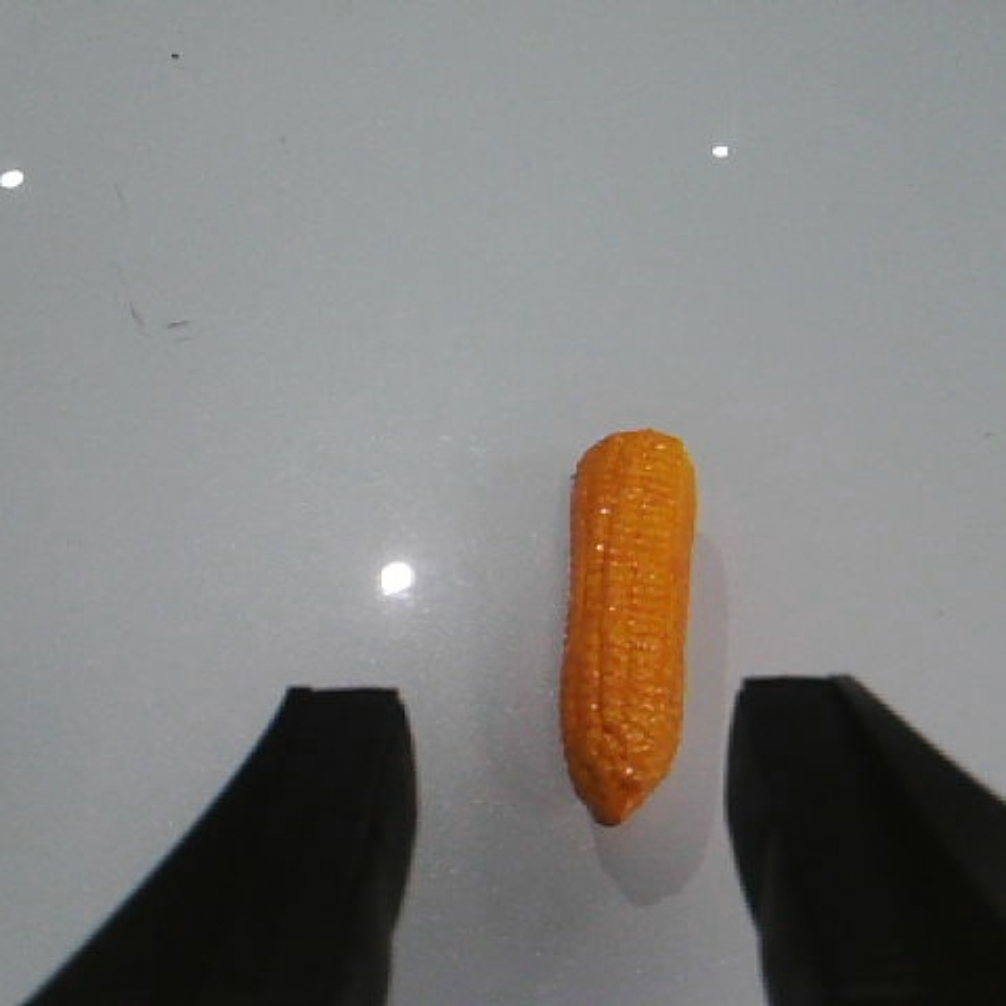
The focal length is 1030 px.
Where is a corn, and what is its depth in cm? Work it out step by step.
Location: (633, 497)
Edge pixels: (615, 823), (638, 431)
Apparent size = √((638 - 615)² + (823 - 431)²) = 393 px
Actual size ≈ 13.3 cm
Distance from the camera = focal length · actual size / apparent size = 1030 · 13.3 / 393 = 34.9 cm
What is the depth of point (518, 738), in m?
0.347
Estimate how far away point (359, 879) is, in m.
0.085
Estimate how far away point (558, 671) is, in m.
0.360
